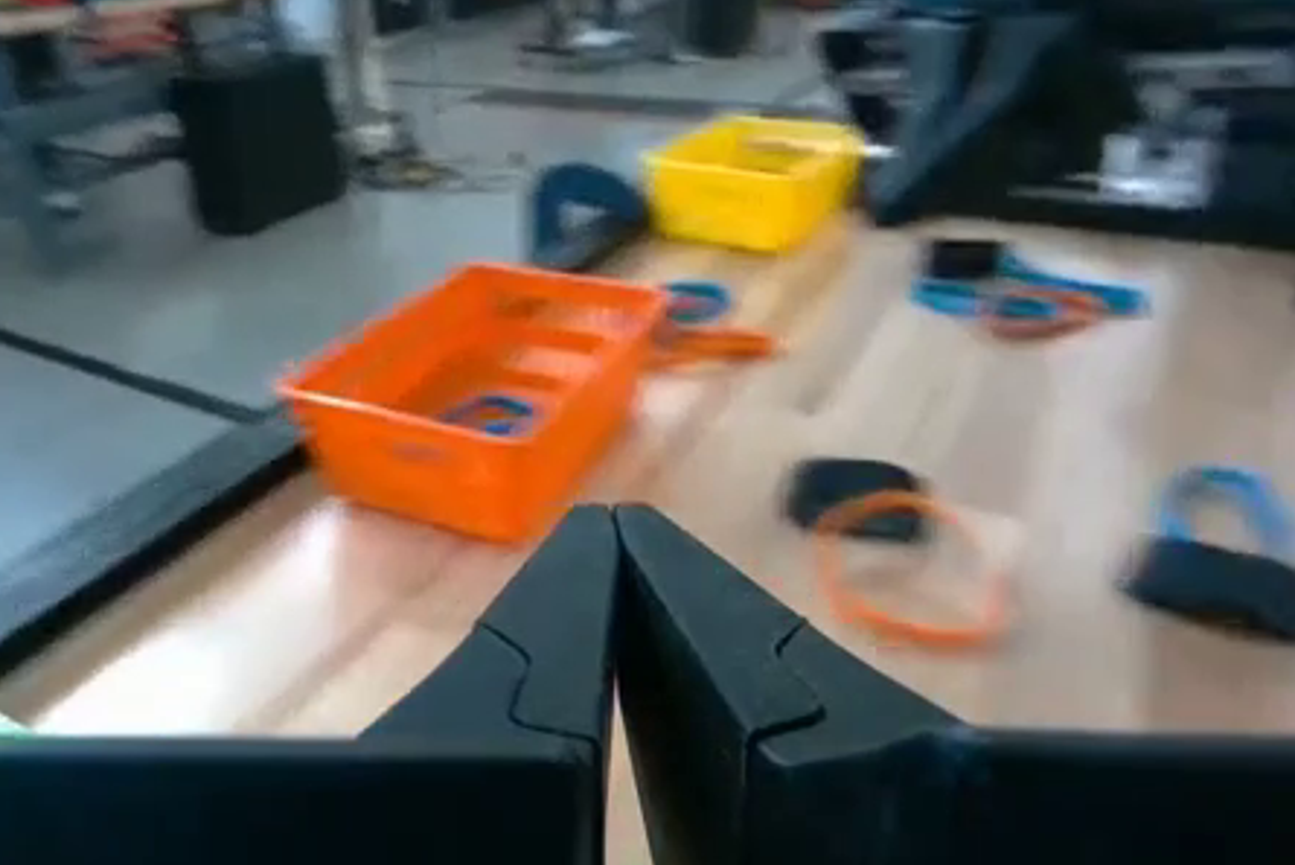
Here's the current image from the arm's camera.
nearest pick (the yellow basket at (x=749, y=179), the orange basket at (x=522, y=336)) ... The orange basket
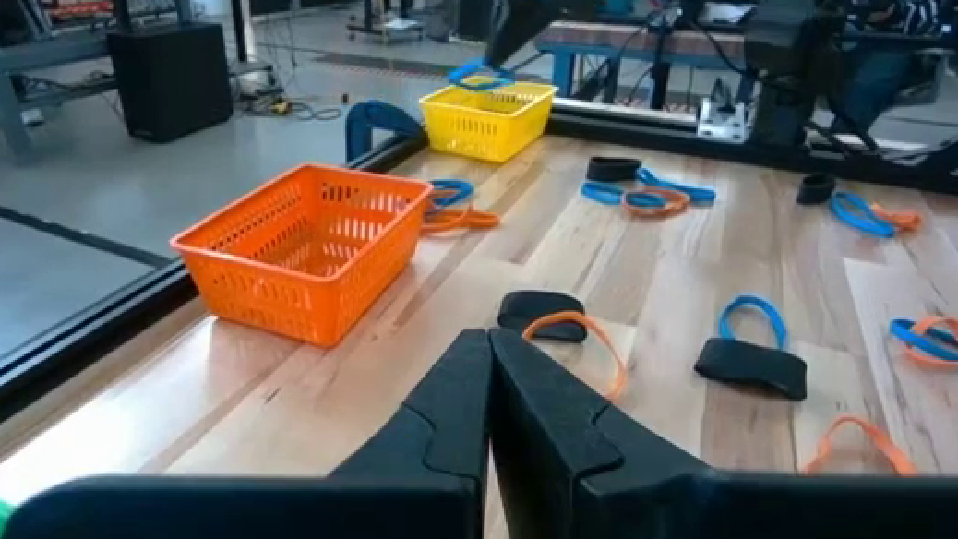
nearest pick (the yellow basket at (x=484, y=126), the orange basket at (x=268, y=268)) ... The orange basket
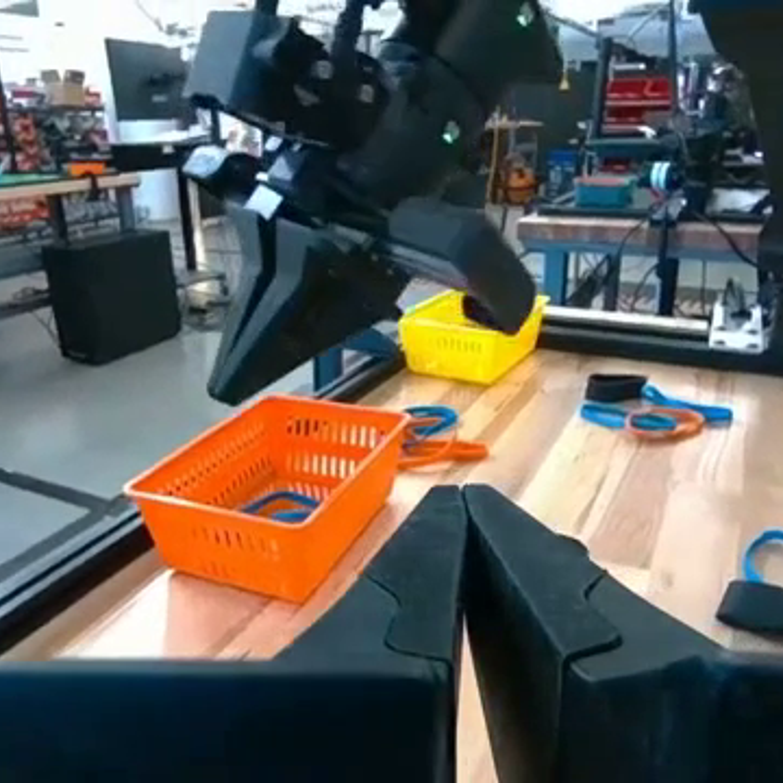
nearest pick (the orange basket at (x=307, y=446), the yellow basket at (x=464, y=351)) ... The orange basket
